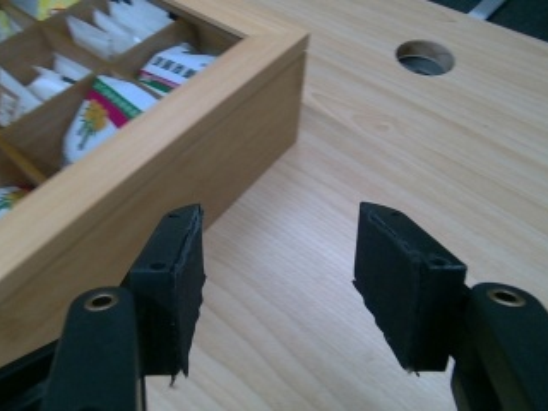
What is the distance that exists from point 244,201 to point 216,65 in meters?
0.090

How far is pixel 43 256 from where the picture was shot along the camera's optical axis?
0.135m

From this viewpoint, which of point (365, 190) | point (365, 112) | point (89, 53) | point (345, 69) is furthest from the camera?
point (345, 69)

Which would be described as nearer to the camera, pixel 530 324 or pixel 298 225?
pixel 530 324

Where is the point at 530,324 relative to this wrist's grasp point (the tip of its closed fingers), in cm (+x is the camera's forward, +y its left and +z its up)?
(-5.1, -3.9, -1.2)

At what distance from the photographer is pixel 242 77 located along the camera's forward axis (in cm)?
18.5

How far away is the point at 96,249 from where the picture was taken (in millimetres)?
158

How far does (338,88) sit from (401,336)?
26.5cm

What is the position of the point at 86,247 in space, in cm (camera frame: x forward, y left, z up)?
(15.2, 7.9, -1.8)

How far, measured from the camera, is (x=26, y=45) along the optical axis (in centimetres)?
22.3

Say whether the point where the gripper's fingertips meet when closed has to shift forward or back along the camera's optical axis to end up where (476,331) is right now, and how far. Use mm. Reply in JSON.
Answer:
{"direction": "back", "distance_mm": 47}

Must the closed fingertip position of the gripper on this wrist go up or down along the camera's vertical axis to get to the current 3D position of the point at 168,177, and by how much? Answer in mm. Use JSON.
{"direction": "up", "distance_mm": 20}

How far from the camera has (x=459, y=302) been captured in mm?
73

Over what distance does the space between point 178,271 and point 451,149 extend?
257 mm

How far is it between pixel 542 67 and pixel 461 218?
0.603ft

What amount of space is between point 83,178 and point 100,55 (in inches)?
4.61

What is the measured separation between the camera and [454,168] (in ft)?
0.876

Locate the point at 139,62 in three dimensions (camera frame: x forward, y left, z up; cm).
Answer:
(21.6, 8.0, 8.5)

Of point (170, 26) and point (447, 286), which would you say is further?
point (170, 26)

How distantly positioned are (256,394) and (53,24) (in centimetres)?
25.4

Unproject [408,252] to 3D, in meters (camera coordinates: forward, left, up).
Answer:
(0.076, -0.027, -0.009)

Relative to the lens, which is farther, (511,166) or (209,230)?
(511,166)

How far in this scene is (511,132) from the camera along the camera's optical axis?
28.7 centimetres

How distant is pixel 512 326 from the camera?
0.061 m

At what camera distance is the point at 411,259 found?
0.074m

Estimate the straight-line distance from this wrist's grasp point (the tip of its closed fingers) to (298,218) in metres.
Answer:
0.129

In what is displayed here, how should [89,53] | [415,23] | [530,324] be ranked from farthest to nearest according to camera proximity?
[415,23] > [89,53] > [530,324]
